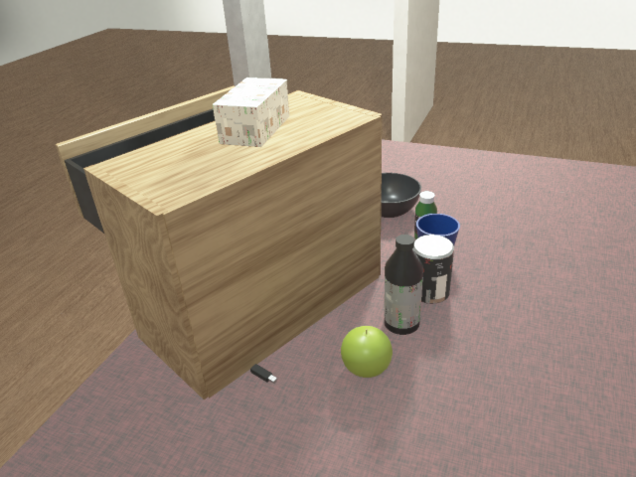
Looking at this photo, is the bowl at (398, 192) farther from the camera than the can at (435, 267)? Yes.
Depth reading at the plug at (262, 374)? Roughly 87.5 cm.
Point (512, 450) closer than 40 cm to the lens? No.
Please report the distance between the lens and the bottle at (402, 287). That's 89.0 cm.
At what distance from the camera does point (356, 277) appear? 102.7 cm.
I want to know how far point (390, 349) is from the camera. Its depth is about 84.7 cm.
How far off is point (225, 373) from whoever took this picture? Approximately 85.8 cm.
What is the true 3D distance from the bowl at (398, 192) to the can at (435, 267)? About 40.4 cm.
